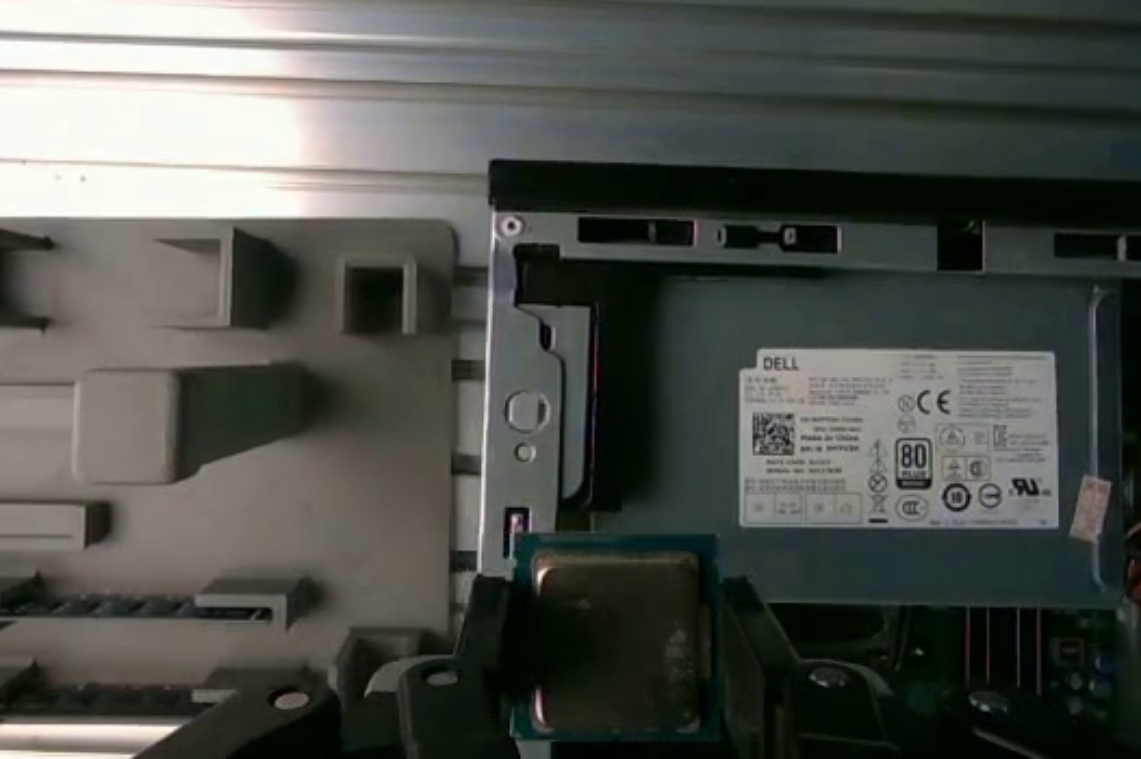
The estimated width of the grey power supply is 7.8 cm.
The object referred to as the grey power supply is roughly 11.4 cm long.
Depth-wise, of the grey power supply and the cpu, the nearer is the cpu.
